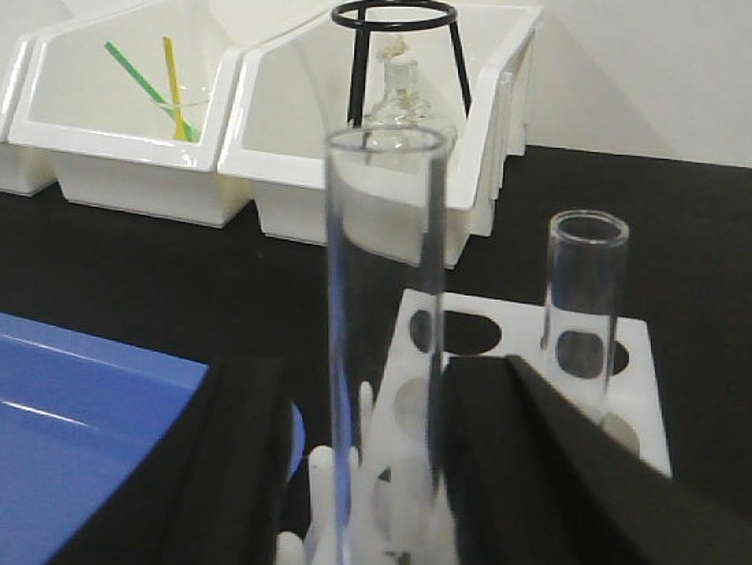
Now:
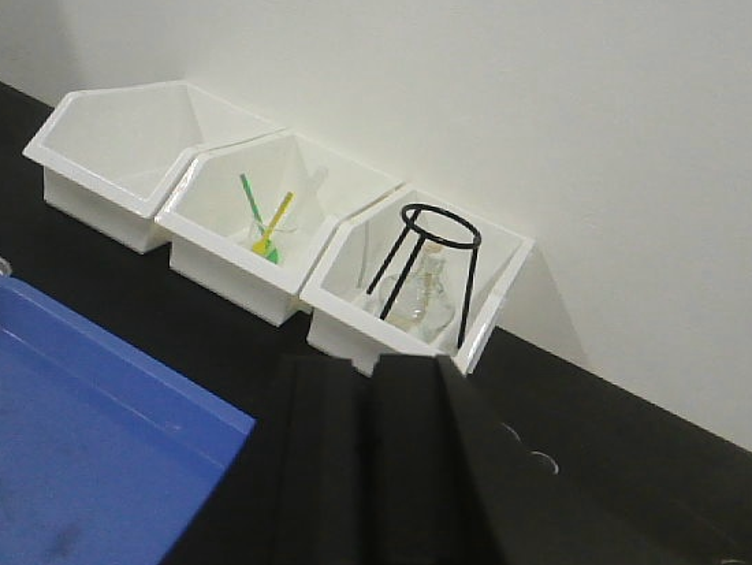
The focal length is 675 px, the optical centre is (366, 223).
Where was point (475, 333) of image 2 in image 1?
[475, 129]
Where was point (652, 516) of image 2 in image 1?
out of view
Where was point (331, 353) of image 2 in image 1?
[298, 237]
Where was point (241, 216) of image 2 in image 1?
[154, 114]
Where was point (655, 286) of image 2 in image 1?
[734, 2]
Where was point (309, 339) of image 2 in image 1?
[264, 230]
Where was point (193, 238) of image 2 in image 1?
[60, 145]
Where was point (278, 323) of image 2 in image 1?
[219, 223]
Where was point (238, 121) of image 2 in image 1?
[127, 5]
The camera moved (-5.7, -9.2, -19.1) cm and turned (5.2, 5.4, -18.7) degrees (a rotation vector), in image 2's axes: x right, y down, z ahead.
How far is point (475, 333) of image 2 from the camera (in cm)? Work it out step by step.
Match in image 1: (475, 129)
Lens distortion: small
With the camera's turn undone = (475, 129) rotated by (-5.2, -5.4, 18.7) degrees = (425, 219)
Disparity in y = 219 − 333 = -114 px
Pixels from centre = 219 − 223 = -4 px
Depth = (focal length × move down − pixels from centre × move ahead) / disparity = (675 × (-9.2) − (-4) × (-19.1)) / (-114) = (-6210 − 76.4) / (-114) = -6286.4 / (-114) = 55.1 cm
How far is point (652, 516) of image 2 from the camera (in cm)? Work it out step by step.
Match in image 1: out of view, so can't triangulate
Depth by eye ≈ 56.3 cm
